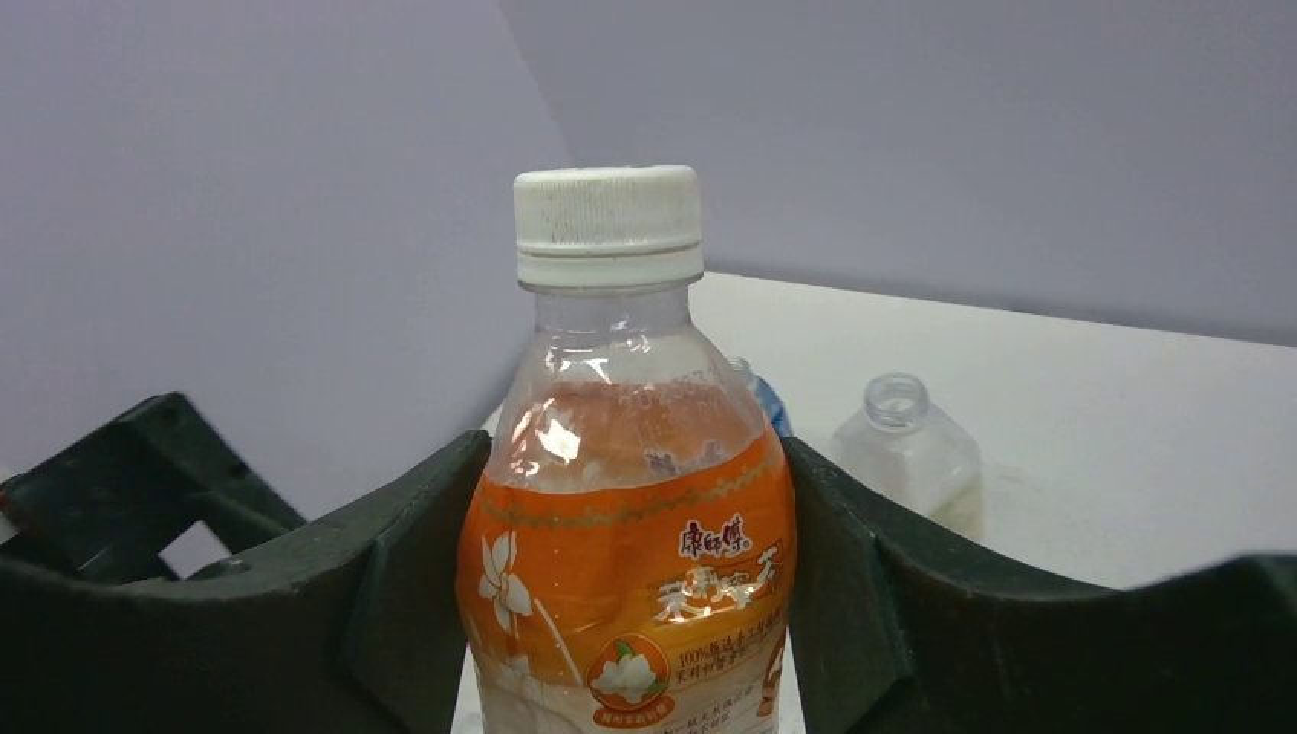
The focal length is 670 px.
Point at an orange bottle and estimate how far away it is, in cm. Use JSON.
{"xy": [627, 542], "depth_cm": 9.6}
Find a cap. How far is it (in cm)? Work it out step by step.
Position in the image: (609, 233)
Endpoints: (517, 232), (699, 223)
Apparent size = sqrt((699 - 517)^2 + (232 - 223)^2) = 182 px
Physical size: about 2.9 cm
Distance from the camera = focal length * physical size / apparent size = 670 * 2.9 / 182 = 10.7 cm
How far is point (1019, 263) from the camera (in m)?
0.68
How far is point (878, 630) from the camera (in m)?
0.08
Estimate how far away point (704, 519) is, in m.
0.10
